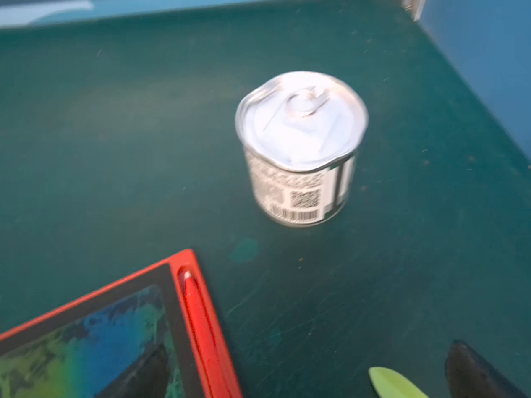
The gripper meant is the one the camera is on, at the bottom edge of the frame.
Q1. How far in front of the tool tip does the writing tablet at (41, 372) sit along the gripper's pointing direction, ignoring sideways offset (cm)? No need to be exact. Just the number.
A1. 3

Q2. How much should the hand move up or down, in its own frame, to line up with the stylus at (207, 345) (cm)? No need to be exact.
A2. down 5

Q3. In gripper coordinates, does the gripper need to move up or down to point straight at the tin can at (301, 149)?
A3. up

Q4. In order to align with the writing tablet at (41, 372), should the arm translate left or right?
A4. left

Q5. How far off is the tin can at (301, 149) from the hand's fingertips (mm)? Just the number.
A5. 105

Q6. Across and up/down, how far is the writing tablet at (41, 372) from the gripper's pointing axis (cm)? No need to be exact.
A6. left 14; down 6

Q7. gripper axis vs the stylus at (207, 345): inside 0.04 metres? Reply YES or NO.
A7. NO.

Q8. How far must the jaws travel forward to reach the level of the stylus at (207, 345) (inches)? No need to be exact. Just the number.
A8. 2

